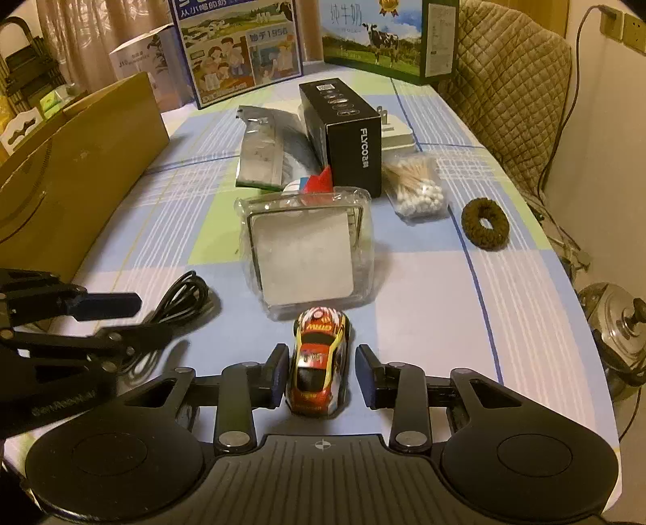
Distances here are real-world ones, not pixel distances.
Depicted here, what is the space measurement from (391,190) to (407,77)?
36.8 centimetres

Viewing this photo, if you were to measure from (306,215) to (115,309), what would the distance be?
13.5cm

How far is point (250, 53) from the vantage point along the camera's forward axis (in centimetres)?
43.0

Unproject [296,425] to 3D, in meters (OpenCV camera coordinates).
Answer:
(-0.014, 0.080, 0.152)

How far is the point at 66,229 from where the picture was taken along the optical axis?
0.223 metres

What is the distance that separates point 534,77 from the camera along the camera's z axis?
1.623ft

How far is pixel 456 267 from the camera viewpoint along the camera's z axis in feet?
0.680

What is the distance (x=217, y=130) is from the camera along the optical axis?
0.393m

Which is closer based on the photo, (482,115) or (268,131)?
(268,131)

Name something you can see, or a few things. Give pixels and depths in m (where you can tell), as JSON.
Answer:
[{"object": "clear plastic pack", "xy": [305, 250]}, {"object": "brown cardboard box", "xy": [69, 170]}, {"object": "brown hair tie", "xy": [485, 224]}, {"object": "black FLYCO box", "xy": [347, 133], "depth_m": 0.206}]

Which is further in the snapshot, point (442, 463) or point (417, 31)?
point (417, 31)

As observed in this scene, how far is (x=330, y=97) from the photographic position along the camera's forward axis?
0.232 meters

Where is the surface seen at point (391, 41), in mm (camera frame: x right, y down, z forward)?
(126, -433, 415)

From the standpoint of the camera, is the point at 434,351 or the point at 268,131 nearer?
the point at 434,351

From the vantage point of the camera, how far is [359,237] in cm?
18.1

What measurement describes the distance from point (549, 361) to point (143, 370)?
0.900 feet

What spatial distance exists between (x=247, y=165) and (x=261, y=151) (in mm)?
22

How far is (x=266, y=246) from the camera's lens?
0.563ft
